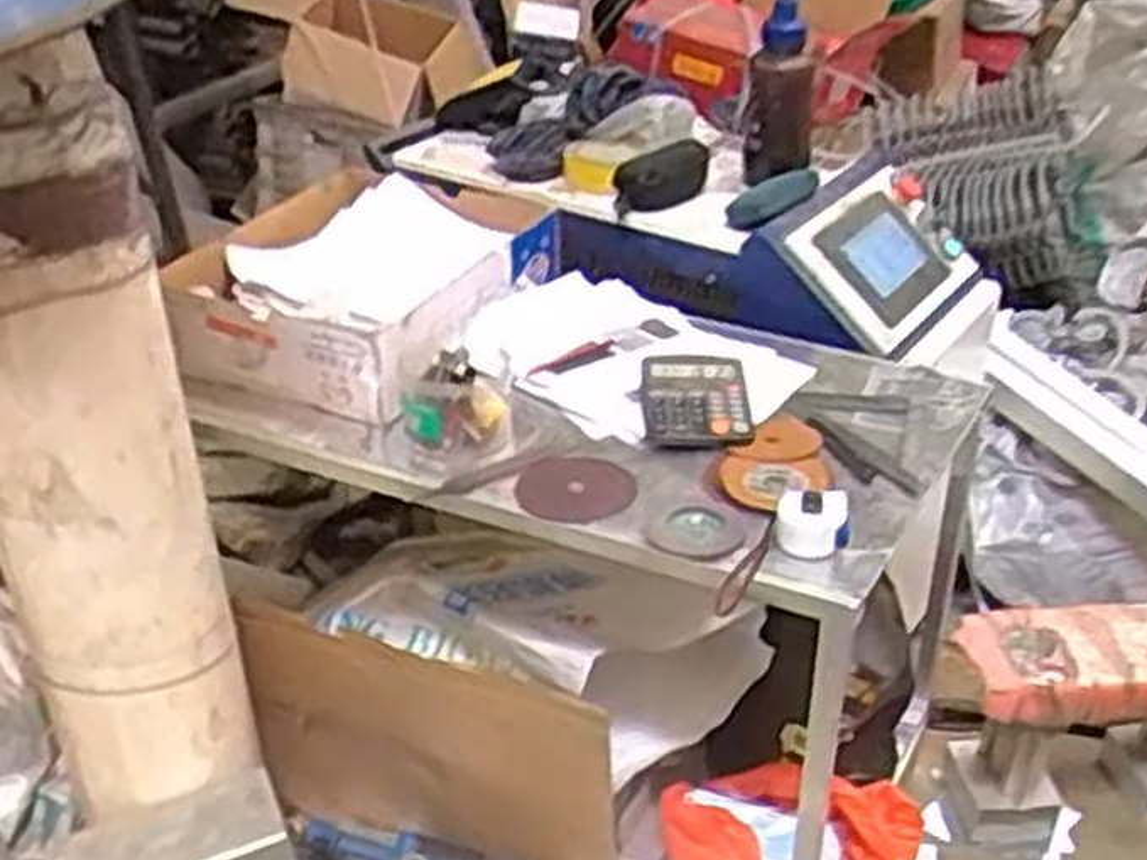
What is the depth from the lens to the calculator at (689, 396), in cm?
145.9
